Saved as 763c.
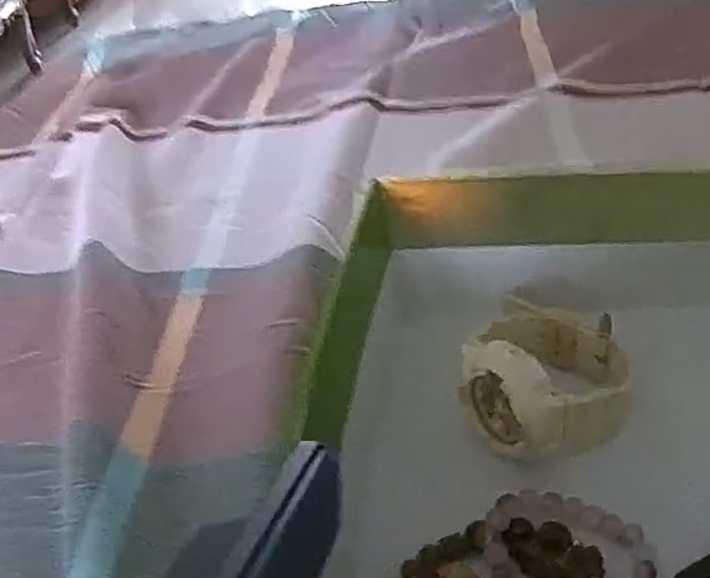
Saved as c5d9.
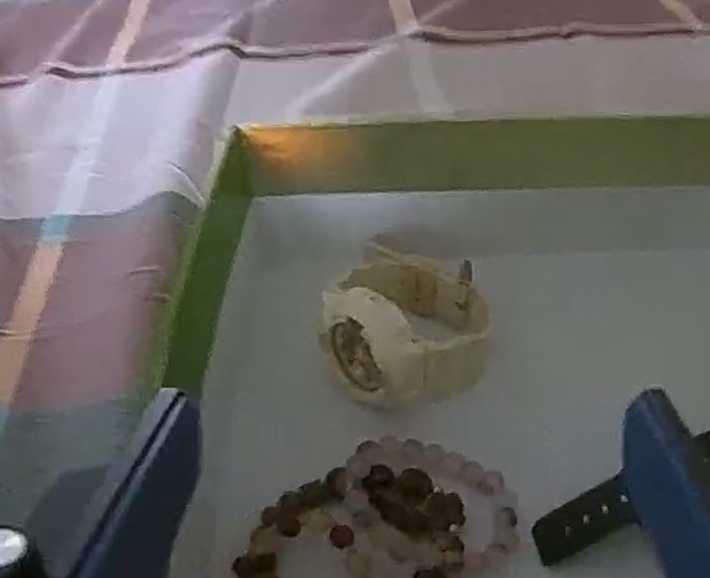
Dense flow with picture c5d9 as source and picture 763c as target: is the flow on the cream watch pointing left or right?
right

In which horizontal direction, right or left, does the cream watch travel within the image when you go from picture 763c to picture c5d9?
left

